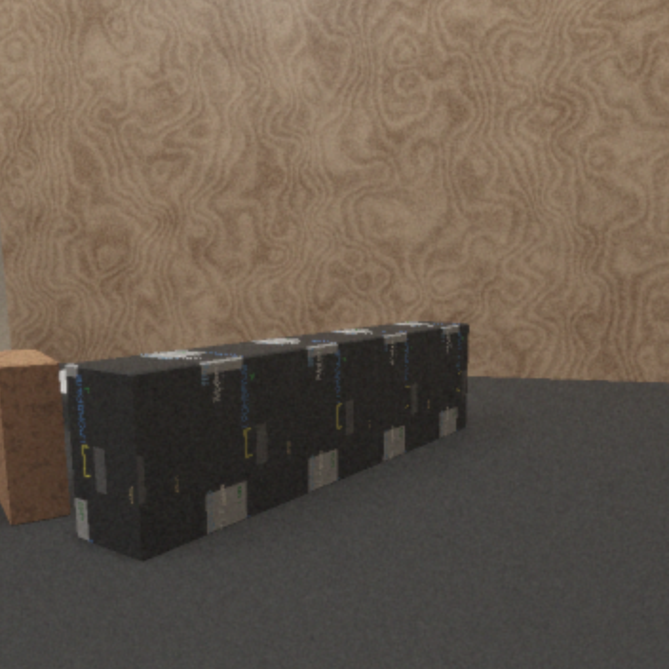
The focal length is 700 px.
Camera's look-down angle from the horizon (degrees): 6
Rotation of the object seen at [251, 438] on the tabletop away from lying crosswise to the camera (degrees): 53
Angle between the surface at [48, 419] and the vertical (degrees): 0
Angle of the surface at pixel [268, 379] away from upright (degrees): 0
